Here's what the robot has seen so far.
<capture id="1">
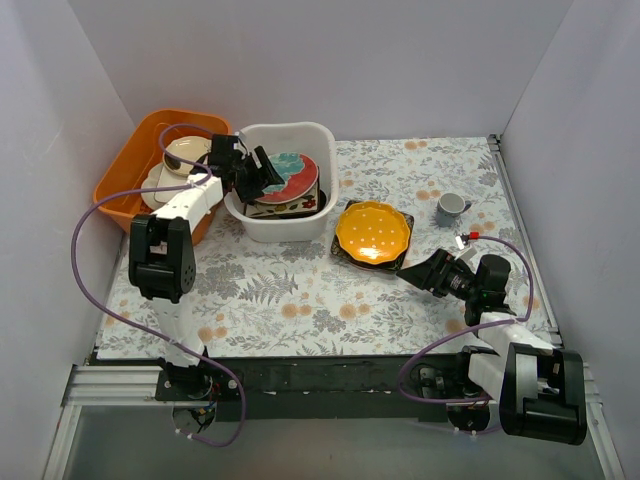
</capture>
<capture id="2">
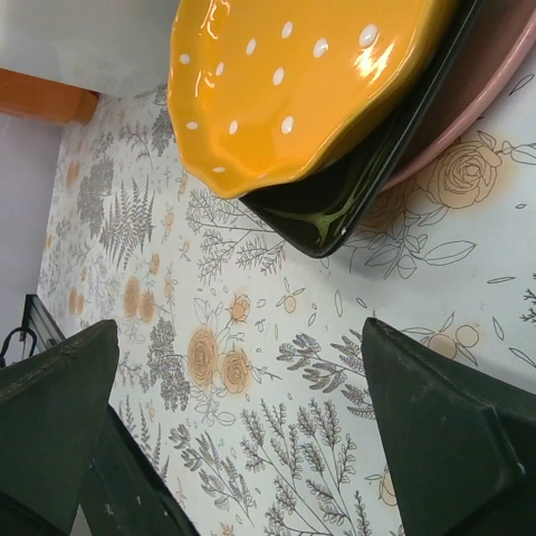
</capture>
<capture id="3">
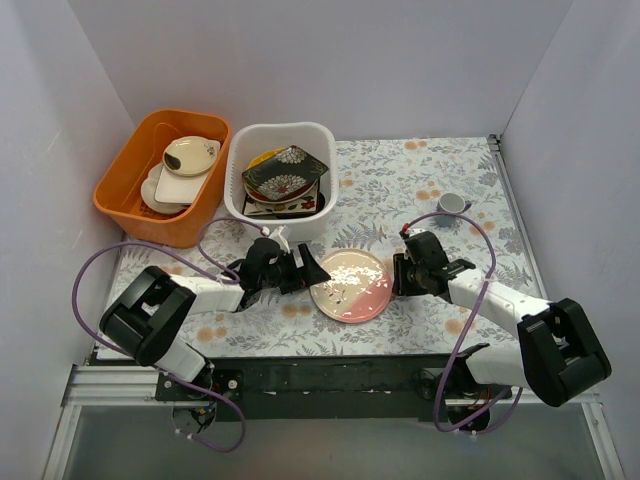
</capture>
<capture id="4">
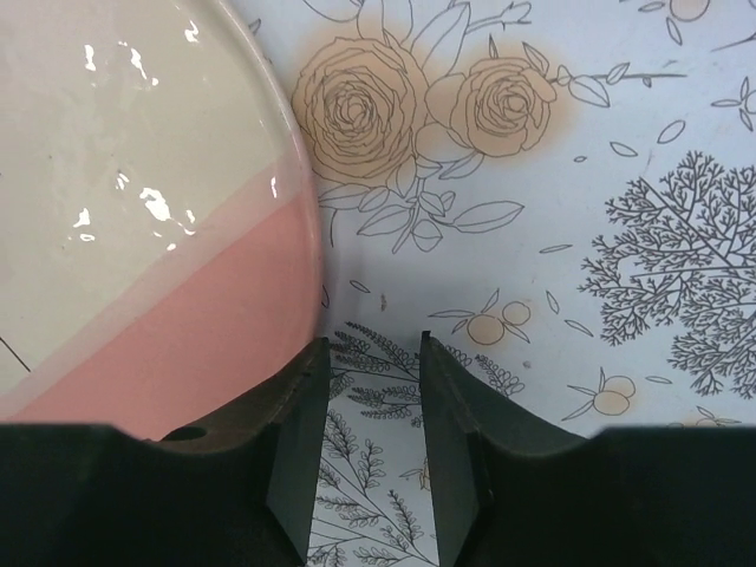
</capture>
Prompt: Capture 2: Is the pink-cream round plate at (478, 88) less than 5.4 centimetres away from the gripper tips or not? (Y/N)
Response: N

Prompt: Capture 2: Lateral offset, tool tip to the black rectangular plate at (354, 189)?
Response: Just about 4.6 centimetres to the right.

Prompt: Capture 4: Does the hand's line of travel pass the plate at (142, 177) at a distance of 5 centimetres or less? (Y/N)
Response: N

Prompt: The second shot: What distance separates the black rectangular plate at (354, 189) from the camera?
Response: It's roughly 17.6 centimetres from the lens.

